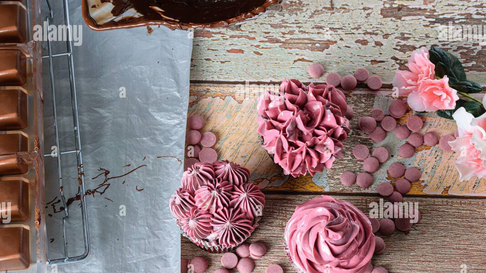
### How much is the width of the pink frosted cupcake at x=303, y=126? A rough figure will do. Don't use digits.
three inches

